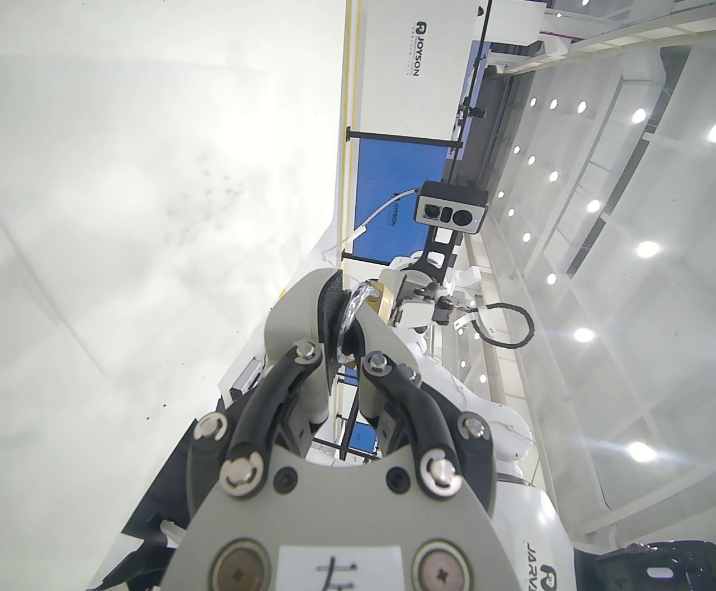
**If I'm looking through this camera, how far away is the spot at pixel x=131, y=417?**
9 inches

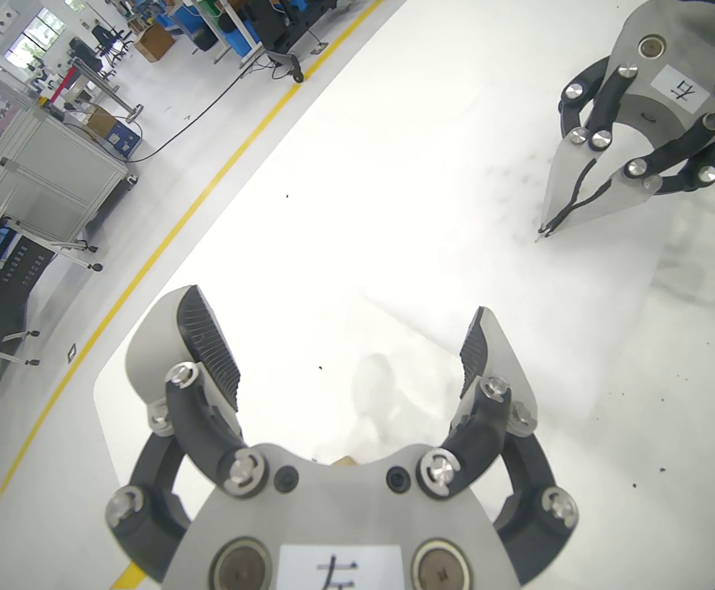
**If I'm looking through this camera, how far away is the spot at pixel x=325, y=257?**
12 inches

